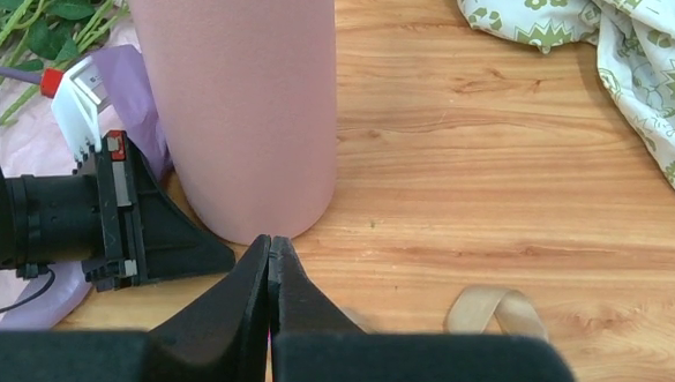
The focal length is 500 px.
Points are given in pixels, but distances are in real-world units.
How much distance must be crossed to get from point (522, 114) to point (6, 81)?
490mm

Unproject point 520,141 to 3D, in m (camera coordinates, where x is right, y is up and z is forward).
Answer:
(0.161, 0.044, 0.452)

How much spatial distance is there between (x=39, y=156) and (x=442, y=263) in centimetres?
35.1

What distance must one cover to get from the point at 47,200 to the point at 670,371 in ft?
1.408

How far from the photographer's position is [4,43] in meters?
0.442

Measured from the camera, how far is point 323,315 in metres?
0.087

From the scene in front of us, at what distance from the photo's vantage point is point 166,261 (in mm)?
333

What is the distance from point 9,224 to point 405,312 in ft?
0.872

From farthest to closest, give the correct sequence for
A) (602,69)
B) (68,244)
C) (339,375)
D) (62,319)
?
(602,69) → (62,319) → (68,244) → (339,375)

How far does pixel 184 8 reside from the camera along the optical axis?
0.701ft

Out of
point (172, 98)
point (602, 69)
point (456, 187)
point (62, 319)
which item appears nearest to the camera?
point (172, 98)

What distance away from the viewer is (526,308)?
0.366m

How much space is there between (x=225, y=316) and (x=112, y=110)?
28.2 cm

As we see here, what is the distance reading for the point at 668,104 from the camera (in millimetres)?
448

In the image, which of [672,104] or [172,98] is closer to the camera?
[172,98]

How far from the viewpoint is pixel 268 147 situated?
293 millimetres

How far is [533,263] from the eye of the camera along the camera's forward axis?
15.59 inches

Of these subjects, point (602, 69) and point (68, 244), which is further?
point (602, 69)

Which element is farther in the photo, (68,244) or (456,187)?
(456,187)

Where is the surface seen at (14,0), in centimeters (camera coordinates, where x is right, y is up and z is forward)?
(-30.8, 18.2, 44.1)

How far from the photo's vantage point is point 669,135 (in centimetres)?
41.0

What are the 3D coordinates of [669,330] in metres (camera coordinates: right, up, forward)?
(0.238, -0.100, 0.377)

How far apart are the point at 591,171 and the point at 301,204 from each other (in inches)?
10.14
